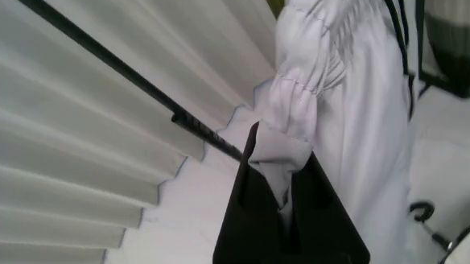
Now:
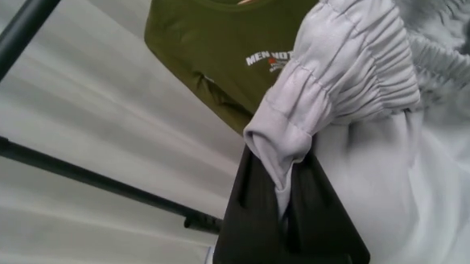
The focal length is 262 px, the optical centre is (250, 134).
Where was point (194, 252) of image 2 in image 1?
[170, 157]
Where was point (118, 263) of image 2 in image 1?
[101, 147]
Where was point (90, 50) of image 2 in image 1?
out of view
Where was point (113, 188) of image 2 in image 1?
[111, 63]
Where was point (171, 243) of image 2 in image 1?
[153, 143]
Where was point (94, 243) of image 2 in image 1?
[81, 123]
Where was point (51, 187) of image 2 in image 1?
[45, 56]
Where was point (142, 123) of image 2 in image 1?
[146, 16]
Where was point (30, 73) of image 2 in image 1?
out of view
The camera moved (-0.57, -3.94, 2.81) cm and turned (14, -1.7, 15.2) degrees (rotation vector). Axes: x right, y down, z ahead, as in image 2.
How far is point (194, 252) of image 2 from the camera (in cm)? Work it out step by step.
Same point in image 1: (170, 157)
Lens distortion: small
With the camera's turn undone = (170, 157) rotated by (-14, 1.7, -15.2) degrees = (192, 244)
Parallax in y = 244 - 252 = -8 px, too small to triangulate
Depth by eye ~ 137.1 cm
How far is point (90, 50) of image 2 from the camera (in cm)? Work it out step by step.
Same point in image 1: out of view, so can't triangulate
Depth by eye ~ 85.7 cm
